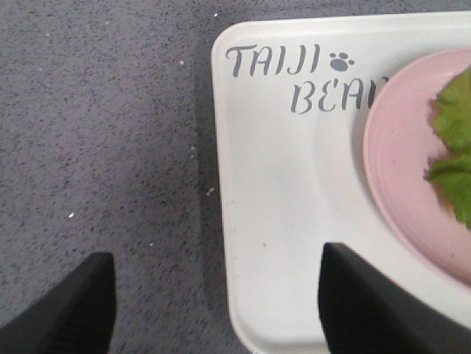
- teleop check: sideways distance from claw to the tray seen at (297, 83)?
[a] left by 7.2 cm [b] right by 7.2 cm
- [b]
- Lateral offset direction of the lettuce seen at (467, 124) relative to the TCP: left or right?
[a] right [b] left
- [a]
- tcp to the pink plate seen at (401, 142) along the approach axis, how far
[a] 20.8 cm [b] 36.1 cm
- [a]
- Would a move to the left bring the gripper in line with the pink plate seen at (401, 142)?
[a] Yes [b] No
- [b]
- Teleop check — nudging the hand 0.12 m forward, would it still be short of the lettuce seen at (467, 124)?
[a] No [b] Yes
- [b]
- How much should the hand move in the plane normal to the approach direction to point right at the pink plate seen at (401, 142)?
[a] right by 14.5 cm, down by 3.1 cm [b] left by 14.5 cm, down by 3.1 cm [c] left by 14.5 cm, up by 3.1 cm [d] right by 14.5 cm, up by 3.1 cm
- [a]
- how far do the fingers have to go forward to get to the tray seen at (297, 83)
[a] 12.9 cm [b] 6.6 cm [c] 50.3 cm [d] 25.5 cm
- [d]
